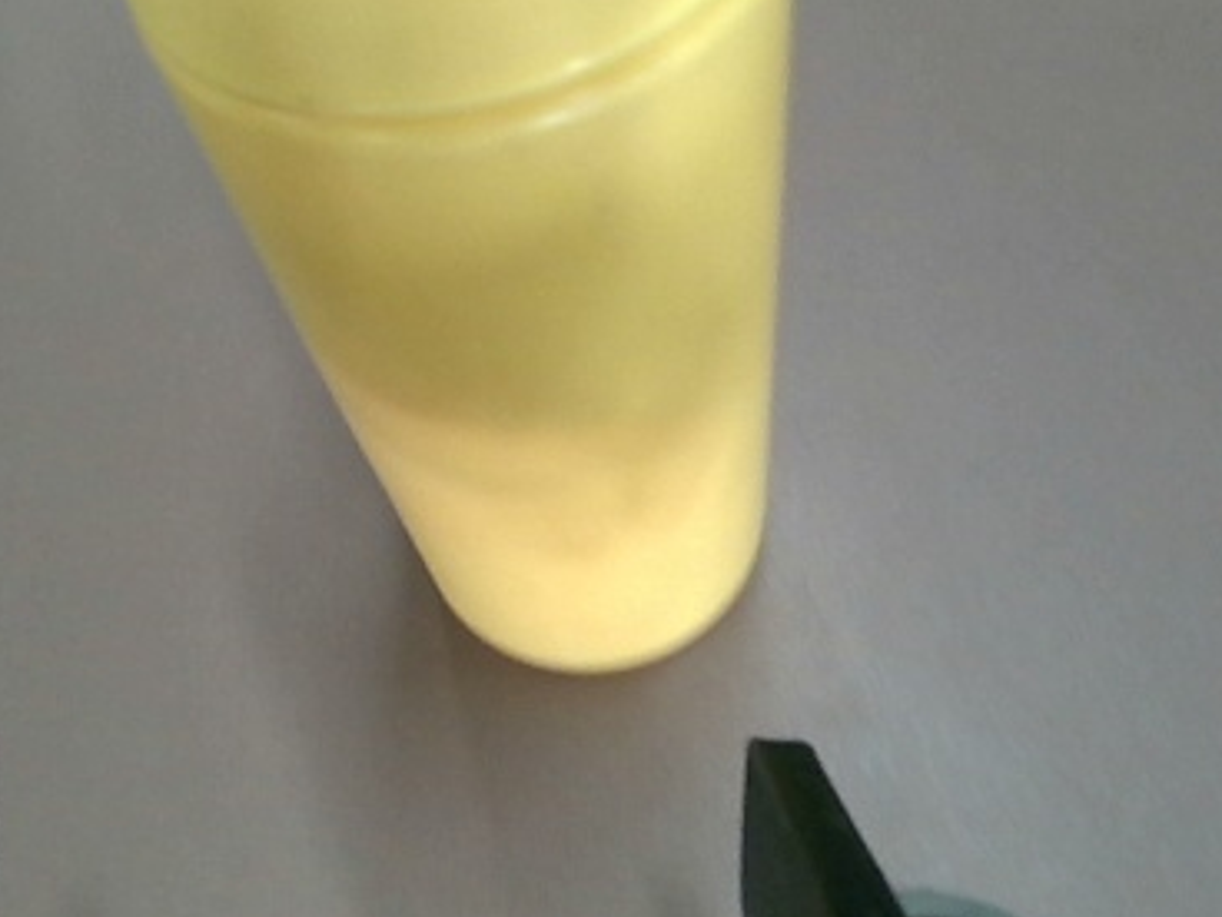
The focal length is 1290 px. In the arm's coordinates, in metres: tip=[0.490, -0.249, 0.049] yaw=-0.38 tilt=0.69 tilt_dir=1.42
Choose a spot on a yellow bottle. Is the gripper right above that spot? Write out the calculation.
Yellow bottle: at (456, 98)
Going straight down, the gripper lands at: (453, 834)
Gap right in the image ≈ 0.027 m
Gap up in the image ≈ 0.031 m
Image right, in the arm's axes = (cos(yaw), sin(yaw)) = (cos(-0.38), sin(-0.38)) = (0.929, -0.371)
Image up, in the arm's axes = (-sin(yaw), cos(yaw)) = (0.371, 0.929)
Move = gap right × image right + gap up × image up = 0.027 × (0.929, -0.371) + 0.031 × (0.371, 0.929) = (0.037, 0.019) m
Goal = tip + move = (0.490, -0.249) + (0.037, 0.019) = (0.527, -0.230) m
Distance to move = √(0.037² + 0.019²) = 0.042 m
Lined up (within 0.02 m)? 0.042 ≥ 0.02, so no
